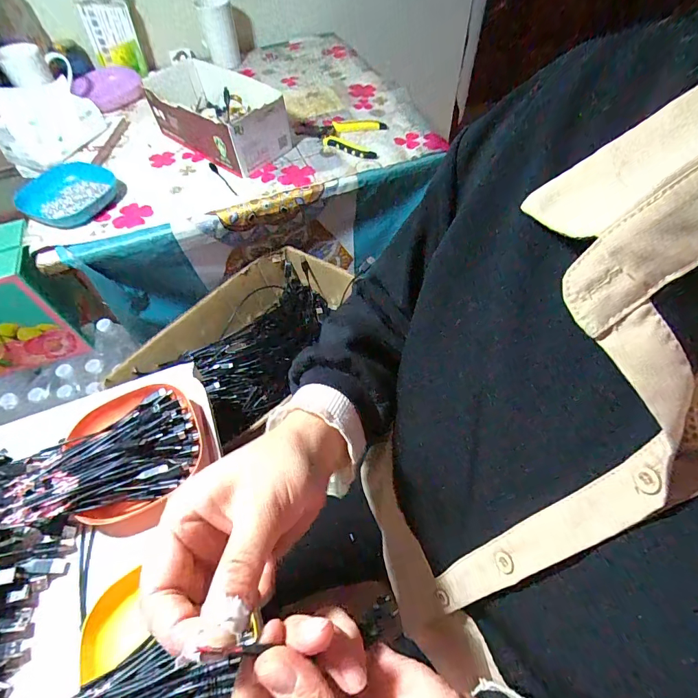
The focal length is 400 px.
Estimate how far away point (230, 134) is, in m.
0.674
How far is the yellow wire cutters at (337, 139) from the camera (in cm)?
74.5
